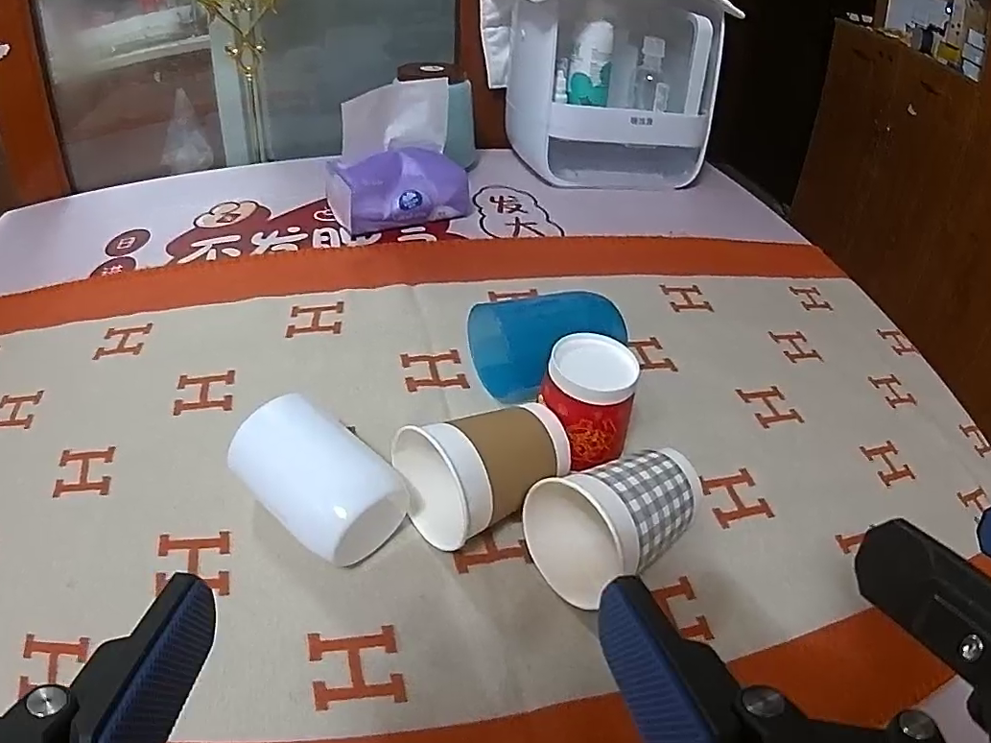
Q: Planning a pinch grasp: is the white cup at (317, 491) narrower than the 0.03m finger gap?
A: no
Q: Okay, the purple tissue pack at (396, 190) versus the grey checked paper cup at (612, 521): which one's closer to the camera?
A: the grey checked paper cup
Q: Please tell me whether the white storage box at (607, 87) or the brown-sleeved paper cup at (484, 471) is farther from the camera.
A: the white storage box
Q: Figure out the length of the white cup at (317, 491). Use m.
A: about 0.104m
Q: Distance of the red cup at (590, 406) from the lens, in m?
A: about 0.321m
